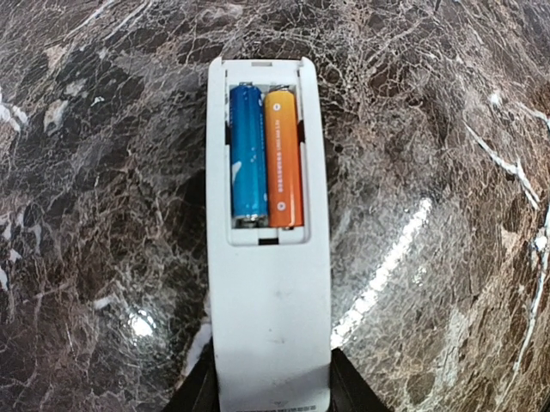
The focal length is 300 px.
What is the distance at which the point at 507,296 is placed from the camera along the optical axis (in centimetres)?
11.1

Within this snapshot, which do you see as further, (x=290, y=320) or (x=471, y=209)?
(x=471, y=209)

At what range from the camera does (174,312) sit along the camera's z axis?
9.8cm

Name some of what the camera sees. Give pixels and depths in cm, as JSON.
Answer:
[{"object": "white remote control", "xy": [271, 326], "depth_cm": 7.9}]

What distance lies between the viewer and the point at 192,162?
10.5 cm

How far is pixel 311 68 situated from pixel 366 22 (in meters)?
0.065

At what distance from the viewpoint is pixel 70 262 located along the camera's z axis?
0.096m

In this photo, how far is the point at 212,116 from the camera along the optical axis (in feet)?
0.282

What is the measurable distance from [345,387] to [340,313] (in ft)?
0.123

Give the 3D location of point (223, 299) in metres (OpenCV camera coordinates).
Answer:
(-0.012, 0.026, 0.079)

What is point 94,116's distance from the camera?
0.103 metres

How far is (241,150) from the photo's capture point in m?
0.085

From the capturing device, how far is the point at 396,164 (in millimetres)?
113

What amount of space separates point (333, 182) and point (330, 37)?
0.227ft

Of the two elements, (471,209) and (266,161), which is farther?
(471,209)

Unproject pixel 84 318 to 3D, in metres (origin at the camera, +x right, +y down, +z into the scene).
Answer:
(-0.071, 0.043, 0.093)

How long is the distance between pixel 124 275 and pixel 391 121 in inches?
4.85
